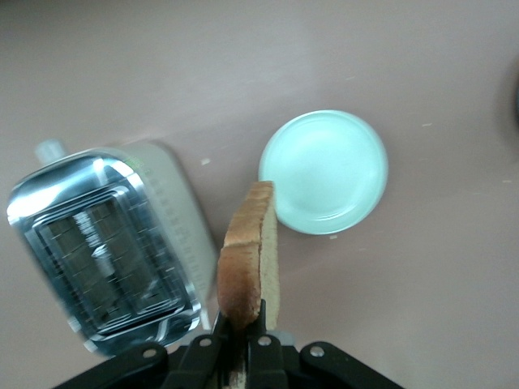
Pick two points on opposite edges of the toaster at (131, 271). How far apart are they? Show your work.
Physical size ≈ 24.5 cm
Endpoints: (75, 154), (168, 347)
Apparent size = sqrt((168 - 75)^2 + (347 - 154)^2) = 214 px
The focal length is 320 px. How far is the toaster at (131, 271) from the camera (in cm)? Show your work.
Depth = focal length * physical size / apparent size = 320 * 24.5 / 214 = 36.6 cm
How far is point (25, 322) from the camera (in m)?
0.571
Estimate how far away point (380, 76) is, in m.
0.485
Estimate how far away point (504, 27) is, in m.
0.472
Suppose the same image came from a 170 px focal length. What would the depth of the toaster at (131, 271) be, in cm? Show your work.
Depth = focal length * physical size / apparent size = 170 * 24.5 / 214 = 19.5 cm
